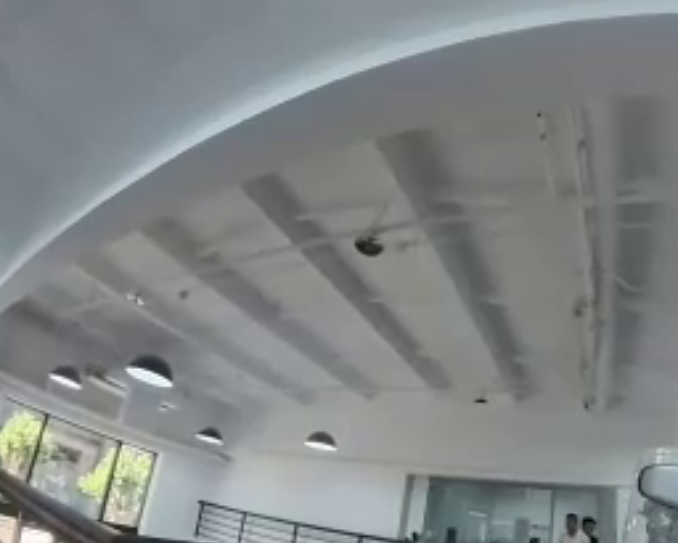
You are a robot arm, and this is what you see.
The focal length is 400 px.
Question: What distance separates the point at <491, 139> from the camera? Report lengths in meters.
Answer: 2.63

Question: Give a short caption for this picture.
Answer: Looking up at beams and hanging lamps

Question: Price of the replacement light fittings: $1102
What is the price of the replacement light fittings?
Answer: The replacement light fittings are priced at $1102.

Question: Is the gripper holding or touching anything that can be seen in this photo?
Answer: No, nothing can be seen being held or touched by a gripper.

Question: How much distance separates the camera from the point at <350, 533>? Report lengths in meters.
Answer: 5.57

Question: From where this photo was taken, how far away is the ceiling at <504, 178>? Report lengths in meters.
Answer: 2.83

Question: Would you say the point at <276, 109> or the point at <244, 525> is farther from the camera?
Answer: point at <244, 525>

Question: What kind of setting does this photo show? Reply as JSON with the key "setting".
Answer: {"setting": "large indoor room with a high white ceiling"}

